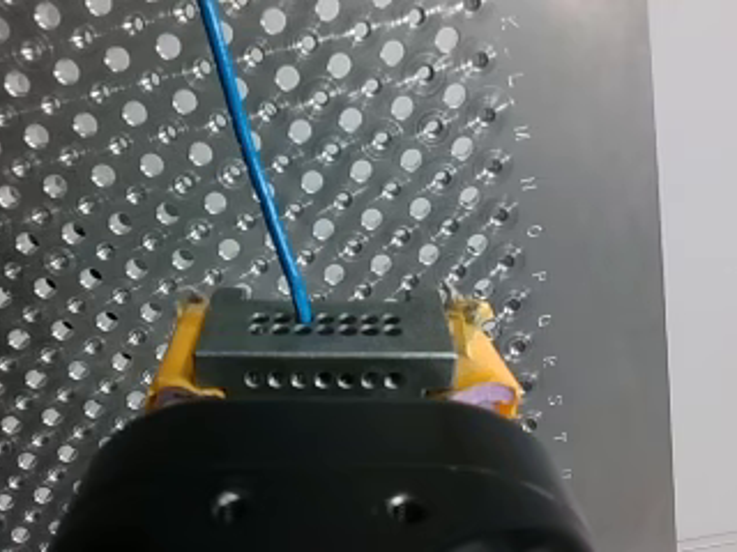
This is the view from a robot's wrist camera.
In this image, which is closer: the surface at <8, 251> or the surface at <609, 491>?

surface at <8, 251>

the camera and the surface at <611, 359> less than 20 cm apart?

Nope.

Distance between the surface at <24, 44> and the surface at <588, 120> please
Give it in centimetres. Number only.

21.2

